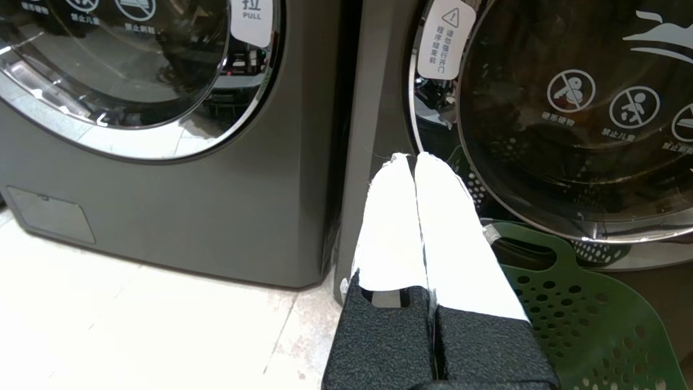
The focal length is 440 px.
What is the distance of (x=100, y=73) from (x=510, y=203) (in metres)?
0.619

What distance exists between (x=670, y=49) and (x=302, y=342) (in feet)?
2.397

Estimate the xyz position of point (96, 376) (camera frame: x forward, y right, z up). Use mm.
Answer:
(781, -420, -305)

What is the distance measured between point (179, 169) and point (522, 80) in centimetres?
54.6

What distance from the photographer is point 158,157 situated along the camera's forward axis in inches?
28.75

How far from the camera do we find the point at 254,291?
92.8cm

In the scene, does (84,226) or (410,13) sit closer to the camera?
(410,13)

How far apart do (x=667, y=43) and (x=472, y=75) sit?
206 mm

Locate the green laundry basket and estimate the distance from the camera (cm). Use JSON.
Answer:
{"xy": [592, 342], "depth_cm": 67.7}

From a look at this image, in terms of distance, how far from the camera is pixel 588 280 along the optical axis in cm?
63.3

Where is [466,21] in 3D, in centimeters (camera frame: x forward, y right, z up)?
(47.8, 13.2, 19.1)

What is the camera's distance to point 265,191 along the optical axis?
753mm

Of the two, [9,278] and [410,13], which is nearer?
[410,13]

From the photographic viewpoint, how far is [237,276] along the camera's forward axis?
36.13 inches

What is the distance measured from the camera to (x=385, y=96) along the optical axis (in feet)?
1.887

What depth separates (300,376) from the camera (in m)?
0.803

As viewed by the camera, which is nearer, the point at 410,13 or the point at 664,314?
the point at 410,13

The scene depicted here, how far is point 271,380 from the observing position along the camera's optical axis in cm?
79.3
